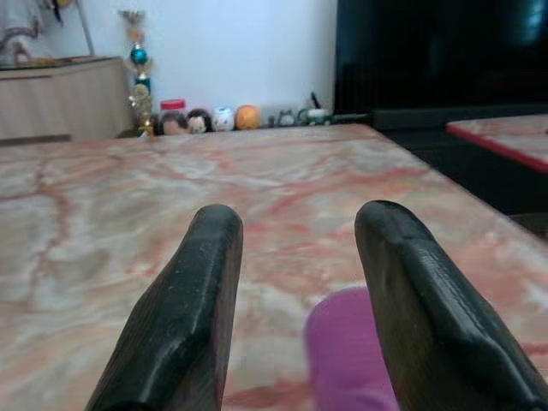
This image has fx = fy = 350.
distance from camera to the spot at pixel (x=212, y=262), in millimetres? Roughly 70 mm.
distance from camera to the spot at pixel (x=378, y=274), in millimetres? Roughly 88 mm.
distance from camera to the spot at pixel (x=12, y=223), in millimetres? Roughly 476 mm.
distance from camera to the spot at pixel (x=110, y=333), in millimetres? Roughly 285 mm.
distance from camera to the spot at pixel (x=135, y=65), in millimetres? Roughly 1384 mm.
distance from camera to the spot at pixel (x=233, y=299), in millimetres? Roughly 88 mm.
